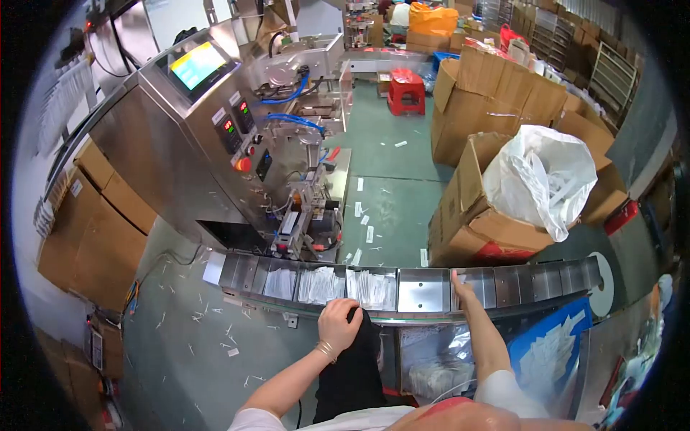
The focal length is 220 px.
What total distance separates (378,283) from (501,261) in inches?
18.27

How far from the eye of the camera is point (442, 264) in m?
0.837

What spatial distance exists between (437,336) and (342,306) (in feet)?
1.795

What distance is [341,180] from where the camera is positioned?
112.1cm

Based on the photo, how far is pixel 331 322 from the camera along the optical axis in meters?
0.405

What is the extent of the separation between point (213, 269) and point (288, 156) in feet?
1.788

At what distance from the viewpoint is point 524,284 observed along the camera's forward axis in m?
0.586

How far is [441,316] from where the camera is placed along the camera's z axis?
594 millimetres

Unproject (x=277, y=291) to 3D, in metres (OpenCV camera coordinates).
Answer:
(-0.249, 0.272, 0.679)

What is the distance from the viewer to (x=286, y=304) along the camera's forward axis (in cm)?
67.3

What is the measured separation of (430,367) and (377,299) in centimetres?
34.7

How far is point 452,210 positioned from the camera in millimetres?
732

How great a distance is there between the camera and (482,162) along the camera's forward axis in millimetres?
691

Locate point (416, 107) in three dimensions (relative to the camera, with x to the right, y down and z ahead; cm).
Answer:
(53.3, -84.4, 162.3)

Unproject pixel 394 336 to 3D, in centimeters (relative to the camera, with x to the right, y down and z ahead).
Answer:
(16.1, 47.5, 72.8)

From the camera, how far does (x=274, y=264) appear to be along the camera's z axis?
2.496 ft

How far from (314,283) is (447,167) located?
44.37 inches

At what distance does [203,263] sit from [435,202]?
1352 millimetres
